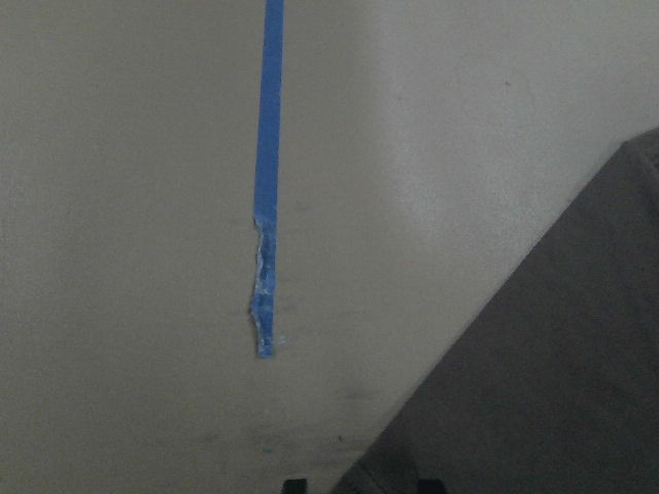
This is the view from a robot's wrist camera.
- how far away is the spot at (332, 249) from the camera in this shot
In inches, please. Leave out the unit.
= 7.9
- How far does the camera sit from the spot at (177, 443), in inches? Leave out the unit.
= 6.4
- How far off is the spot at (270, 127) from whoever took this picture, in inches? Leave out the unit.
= 8.9
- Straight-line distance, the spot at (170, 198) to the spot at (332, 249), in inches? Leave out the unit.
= 2.9
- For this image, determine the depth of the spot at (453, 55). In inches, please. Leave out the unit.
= 10.1
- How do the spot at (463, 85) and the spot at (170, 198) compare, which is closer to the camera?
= spot at (170, 198)
